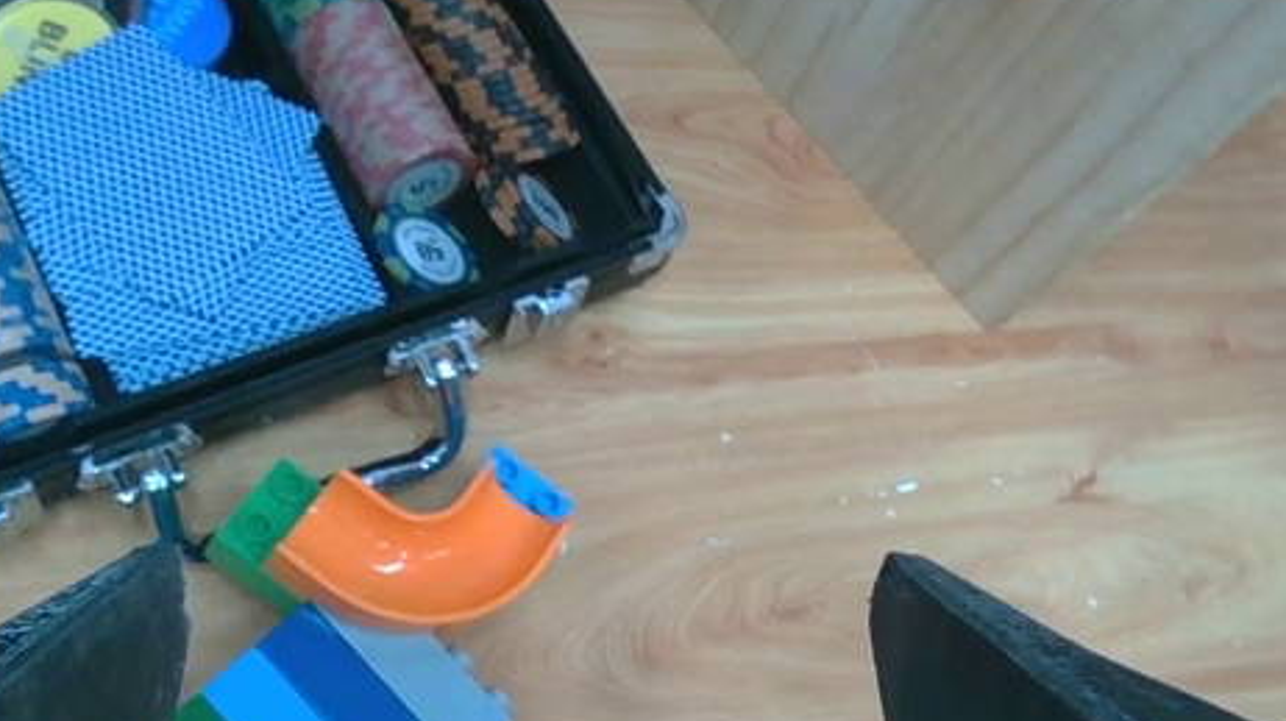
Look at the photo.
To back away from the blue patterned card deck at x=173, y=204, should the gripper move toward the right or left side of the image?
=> right
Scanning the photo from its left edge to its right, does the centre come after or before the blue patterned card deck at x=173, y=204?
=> after
